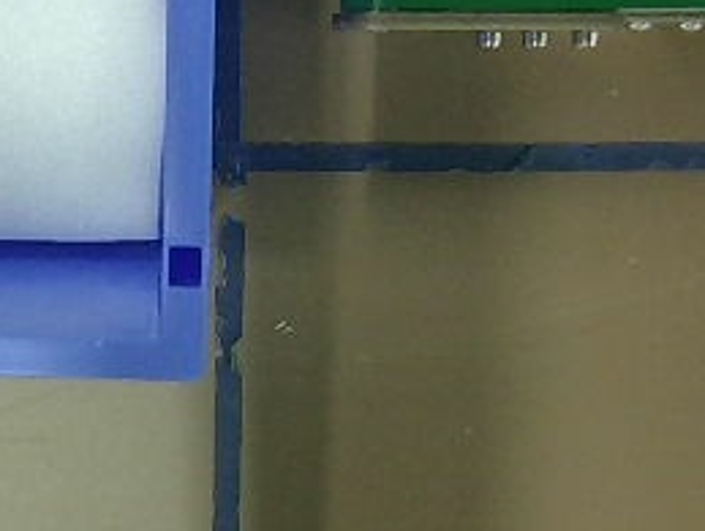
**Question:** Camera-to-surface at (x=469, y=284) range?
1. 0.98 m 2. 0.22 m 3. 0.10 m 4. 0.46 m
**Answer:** 4.

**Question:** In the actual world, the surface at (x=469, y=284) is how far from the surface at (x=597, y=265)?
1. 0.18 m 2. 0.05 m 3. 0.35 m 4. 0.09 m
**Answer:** 2.

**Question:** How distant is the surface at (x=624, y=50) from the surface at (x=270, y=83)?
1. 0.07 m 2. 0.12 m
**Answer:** 2.

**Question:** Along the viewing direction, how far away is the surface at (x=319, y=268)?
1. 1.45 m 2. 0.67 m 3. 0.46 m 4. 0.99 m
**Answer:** 3.

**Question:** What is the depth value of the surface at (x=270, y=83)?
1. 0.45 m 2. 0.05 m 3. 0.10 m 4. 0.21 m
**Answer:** 1.

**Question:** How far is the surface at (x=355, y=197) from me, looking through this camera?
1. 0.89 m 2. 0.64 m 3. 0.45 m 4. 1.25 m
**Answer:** 3.

